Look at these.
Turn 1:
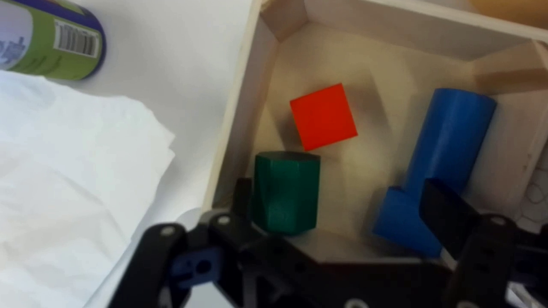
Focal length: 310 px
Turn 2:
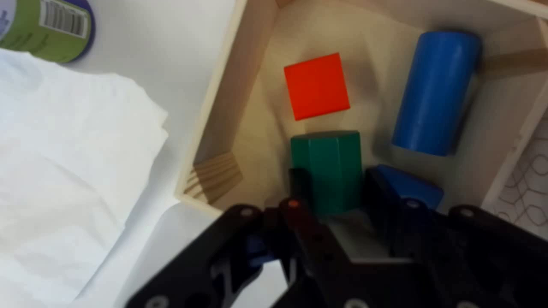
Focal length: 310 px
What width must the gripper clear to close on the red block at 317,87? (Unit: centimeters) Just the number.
3.1
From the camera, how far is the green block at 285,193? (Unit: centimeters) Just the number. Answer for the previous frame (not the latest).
17.1
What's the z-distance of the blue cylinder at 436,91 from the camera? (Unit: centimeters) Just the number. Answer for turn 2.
17.5
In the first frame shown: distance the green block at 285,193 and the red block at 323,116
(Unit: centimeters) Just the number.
4.7
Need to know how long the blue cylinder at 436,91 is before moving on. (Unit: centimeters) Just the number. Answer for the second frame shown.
6.7
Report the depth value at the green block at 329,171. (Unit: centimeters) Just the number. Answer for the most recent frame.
16.3
